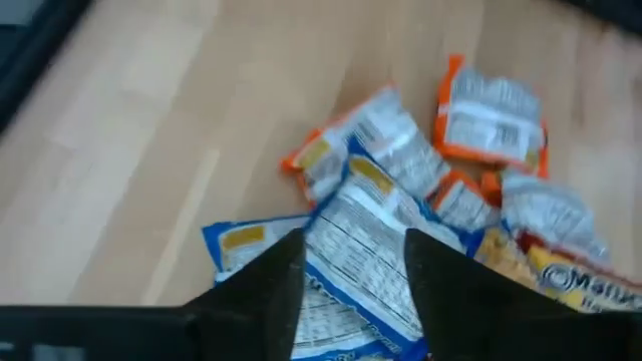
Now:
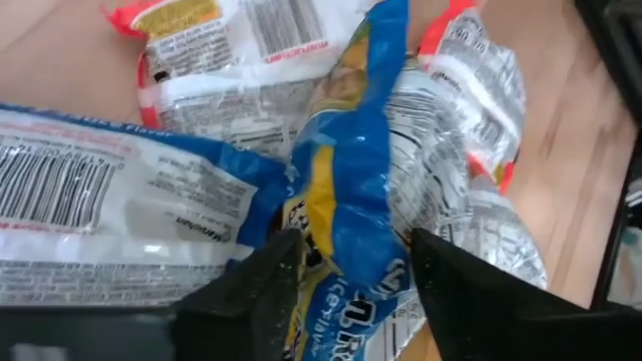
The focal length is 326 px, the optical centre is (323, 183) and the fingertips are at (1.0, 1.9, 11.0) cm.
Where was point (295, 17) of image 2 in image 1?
[365, 132]
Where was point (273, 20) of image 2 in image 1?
[355, 138]
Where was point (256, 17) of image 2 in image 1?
[346, 140]
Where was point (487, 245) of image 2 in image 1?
[524, 210]
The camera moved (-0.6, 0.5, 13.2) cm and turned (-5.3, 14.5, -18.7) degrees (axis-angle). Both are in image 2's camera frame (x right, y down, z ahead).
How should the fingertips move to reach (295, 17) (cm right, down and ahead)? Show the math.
Same point in image 1: (365, 132)
Lens distortion: small
Without the rotation = (365, 132) rotated by (5.3, -14.5, 18.7) degrees = (303, 104)
Shift in y = 104 − 17 = 87 px
Pixels from centre = 104 − 183 = -79 px
Depth = (focal length × move down − pixels from centre × move ahead) ÷ shift = (326 × 0.5 − (-79) × 13.2) ÷ 87 = (163 − (-1042.8)) ÷ 87 = 1205.8 ÷ 87 = 13.9 cm
Right of the camera = (x − centre x) × depth ÷ focal length = (295 − 323) × 13.9 ÷ 326 = -1.2 cm
Down from the camera = (y − centre y) × depth ÷ focal length = (17 − 183) × 13.9 ÷ 326 = -7.1 cm
From the fingertips = (right, down, depth) − fingertips = (-1.2, -7.1, 13.9) − (1.0, 1.9, 11.0) = (-2.2, -9.0, 2.9) cm
Would closing now pinch that exact spot? no
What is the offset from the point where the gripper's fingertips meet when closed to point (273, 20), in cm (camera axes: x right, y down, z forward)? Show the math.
Same point in image 1: (355, 138)
Lens distortion: small
Without the rotation = (355, 138) rotated by (5.3, -14.5, 18.7) degrees = (291, 106)
Shift in y = 106 − 20 = 86 px
Pixels from centre = 106 − 183 = -77 px
Depth = (focal length × move down − pixels from centre × move ahead) ÷ shift = (326 × 0.5 − (-77) × 13.2) ÷ 86 = (163 − (-1016.4)) ÷ 86 = 1179.4 ÷ 86 = 13.7 cm
Right of the camera = (x − centre x) × depth ÷ focal length = (273 − 323) × 13.7 ÷ 326 = -2.1 cm
Down from the camera = (y − centre y) × depth ÷ focal length = (20 − 183) × 13.7 ÷ 326 = -6.8 cm
From the fingertips = (right, down, depth) − fingertips = (-2.1, -6.8, 13.7) − (1.0, 1.9, 11.0) = (-3.1, -8.7, 2.7) cm
Would closing now pinch that exact spot? no
